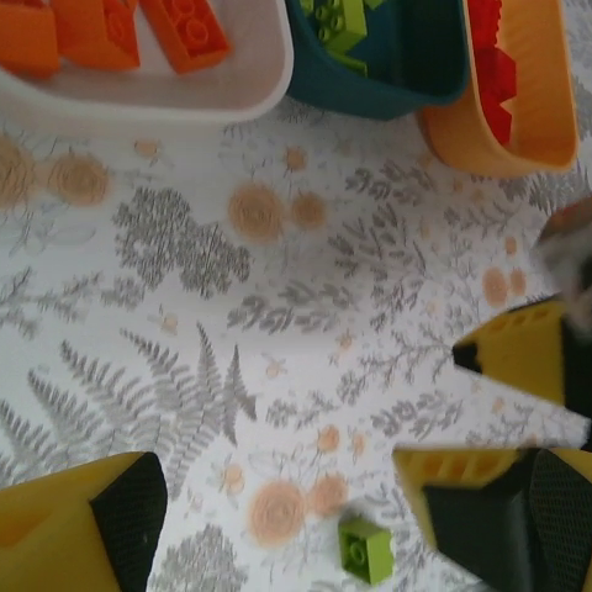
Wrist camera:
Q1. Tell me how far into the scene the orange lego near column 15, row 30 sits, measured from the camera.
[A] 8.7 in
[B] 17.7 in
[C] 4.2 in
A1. [A]

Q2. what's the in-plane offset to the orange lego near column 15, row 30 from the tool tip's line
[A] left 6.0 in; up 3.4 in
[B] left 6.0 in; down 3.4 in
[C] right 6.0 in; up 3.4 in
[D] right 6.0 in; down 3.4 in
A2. [A]

